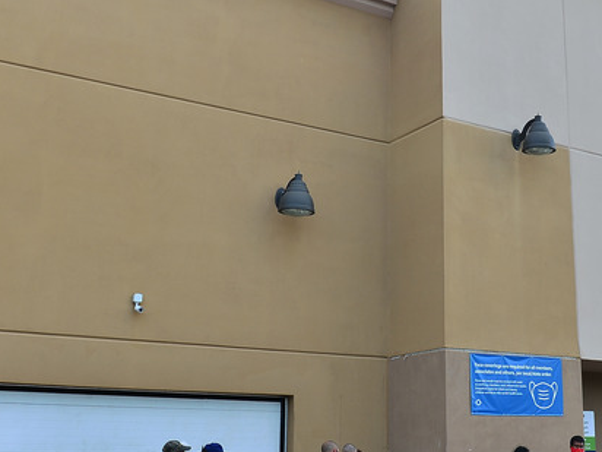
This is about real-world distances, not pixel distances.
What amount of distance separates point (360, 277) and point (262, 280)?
5.57ft

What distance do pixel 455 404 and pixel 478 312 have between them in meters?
1.50

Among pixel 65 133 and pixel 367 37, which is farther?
pixel 367 37

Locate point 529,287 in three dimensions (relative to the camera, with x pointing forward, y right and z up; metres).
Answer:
(15.64, 3.67, -0.99)

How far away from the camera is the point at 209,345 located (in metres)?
14.8

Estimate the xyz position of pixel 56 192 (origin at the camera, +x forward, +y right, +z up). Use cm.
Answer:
(1425, -329, 46)

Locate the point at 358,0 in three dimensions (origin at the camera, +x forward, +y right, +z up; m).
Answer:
(17.03, 1.00, 3.86)

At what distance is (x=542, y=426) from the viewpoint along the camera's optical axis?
15.2m

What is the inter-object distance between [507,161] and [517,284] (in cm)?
202

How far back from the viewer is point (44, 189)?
46.6 feet

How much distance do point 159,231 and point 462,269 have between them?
14.8ft

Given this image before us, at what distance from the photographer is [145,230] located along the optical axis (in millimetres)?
14695

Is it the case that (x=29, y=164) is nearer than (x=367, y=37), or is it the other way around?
(x=29, y=164)

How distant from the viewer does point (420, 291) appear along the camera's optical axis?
15.4 meters

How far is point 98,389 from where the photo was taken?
14230mm

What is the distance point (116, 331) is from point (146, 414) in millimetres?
1287

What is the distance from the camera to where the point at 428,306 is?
49.8 ft

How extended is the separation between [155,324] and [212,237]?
60.2 inches

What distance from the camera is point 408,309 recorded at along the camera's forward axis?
15683 mm

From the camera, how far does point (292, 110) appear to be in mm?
16160
